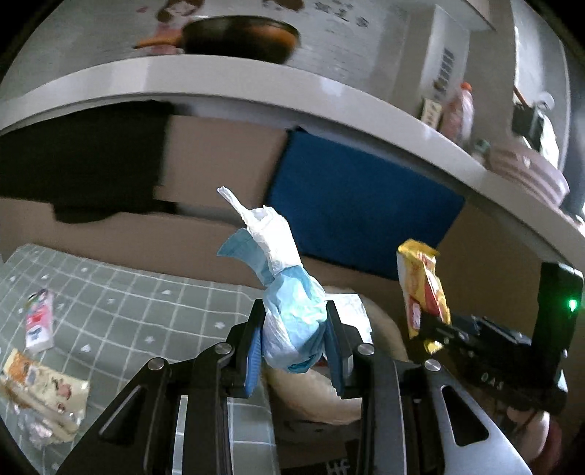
Input: Where along the depth axis is point 198,240, counting from the camera? I need it in m. Number only.
Output: 0.338
Input: Give the 3D distance separating point 469,265 and point 198,240. I need it in m. Number only.
Output: 0.517
Input: How far do you reckon point 174,159 is from point 332,198? I need it in m. Number only.
Output: 0.235
Input: How far does point 417,120 lie from the point of view of this shot? I need it in m. Number only.
Output: 0.251
Input: Tell me the distance from the camera to point 332,198. I need it in m. Number only.
Output: 0.324
